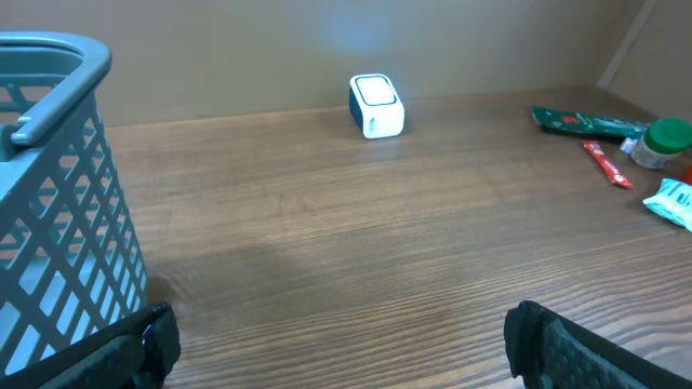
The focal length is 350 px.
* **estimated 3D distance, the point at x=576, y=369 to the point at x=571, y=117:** 899 mm.
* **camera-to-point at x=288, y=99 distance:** 763 mm.
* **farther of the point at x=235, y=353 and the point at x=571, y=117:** The point at x=571, y=117.
